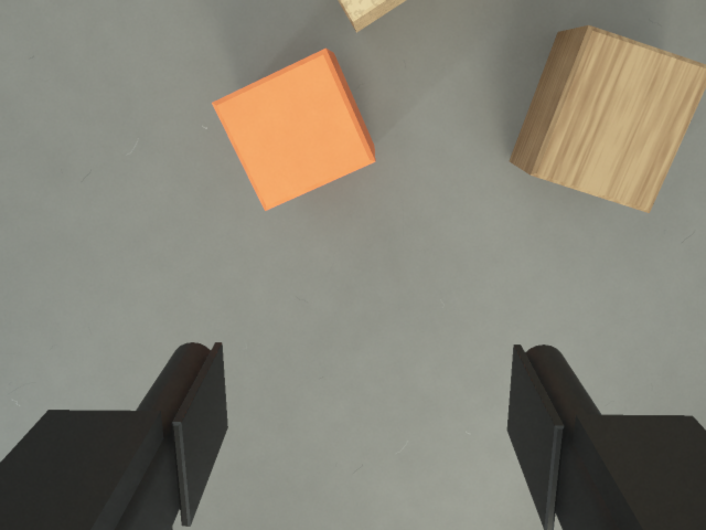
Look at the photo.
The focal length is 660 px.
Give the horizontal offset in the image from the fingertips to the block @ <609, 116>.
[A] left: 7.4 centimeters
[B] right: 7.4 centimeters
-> B
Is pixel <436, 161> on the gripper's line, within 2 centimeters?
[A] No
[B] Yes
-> A
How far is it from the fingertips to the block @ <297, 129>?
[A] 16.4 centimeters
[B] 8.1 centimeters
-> B
